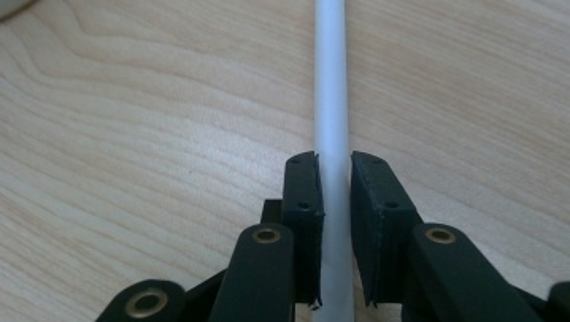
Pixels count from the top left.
Given point <123, 24> and point <489, 64>, the farther one from the lens is point <123, 24>.
Seen from the camera, the rod seen at <331, 64> lies at a depth of 11.1cm.
Relative to the camera, point <464, 202> sits at a depth of 11.2cm.
The camera is separated from point <199, 127> by 13.5cm.
The distance between the lens and point <92, 53> is 15.4cm.
The distance of point <123, 24> from the rod seen at <331, 64> is about 10.3cm.
The Euclidean distance from point <510, 256> to point <464, 202> measures 2.1cm.
